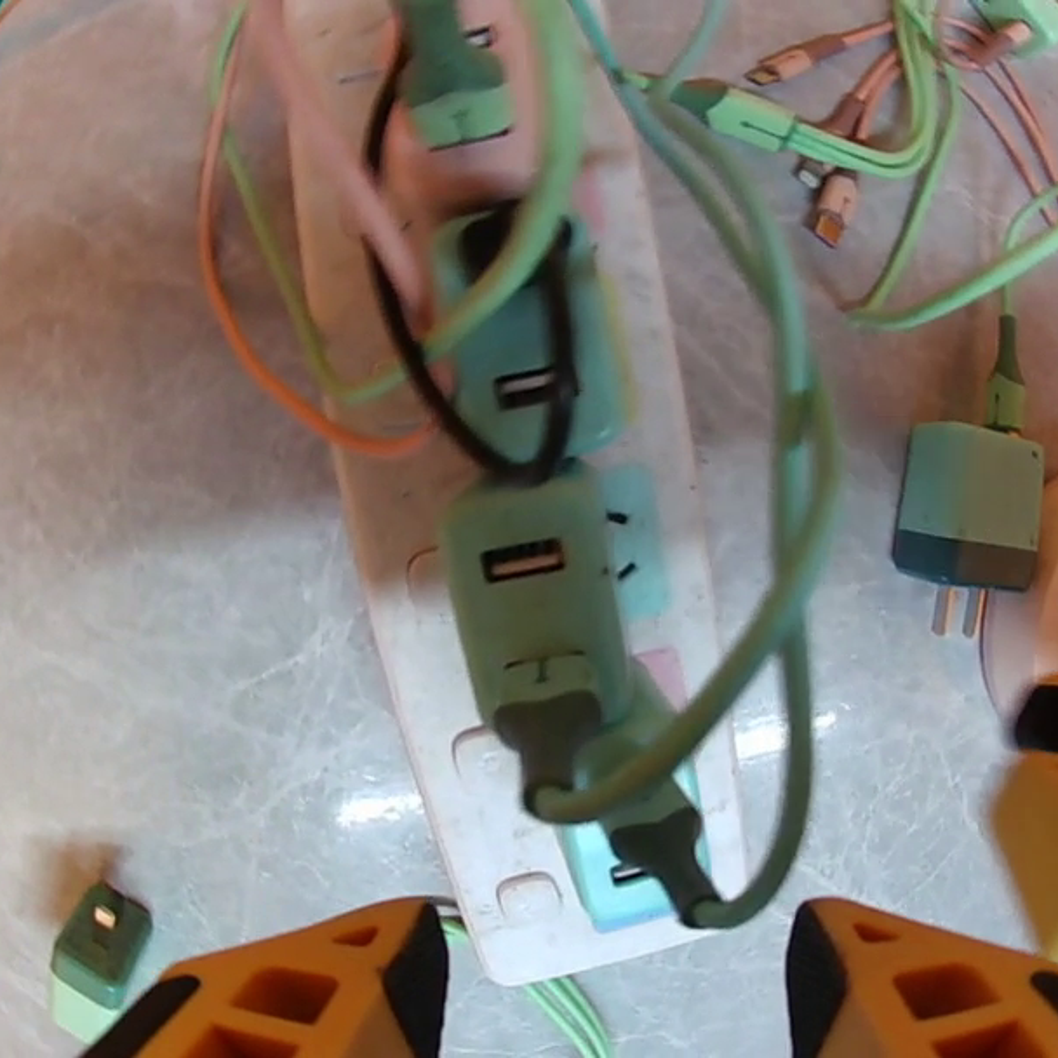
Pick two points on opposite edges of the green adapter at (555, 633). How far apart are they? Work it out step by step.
Real span ≈ 2.5 cm
Opposite edges: (463, 652), (620, 620)
Span in pixels = √((620 - 463)² + (652 - 620)²) = 160 px
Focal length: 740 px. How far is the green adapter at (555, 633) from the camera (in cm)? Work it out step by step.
Depth = focal length · real span / span in pixels = 740 · 2.5 / 160 = 11.6 cm
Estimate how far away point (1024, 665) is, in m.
0.199
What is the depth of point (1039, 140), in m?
0.195
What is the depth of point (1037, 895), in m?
0.098
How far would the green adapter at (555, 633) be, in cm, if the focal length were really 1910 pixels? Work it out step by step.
Depth = focal length · real span / span in pixels = 1910 · 2.5 / 160 = 29.8 cm
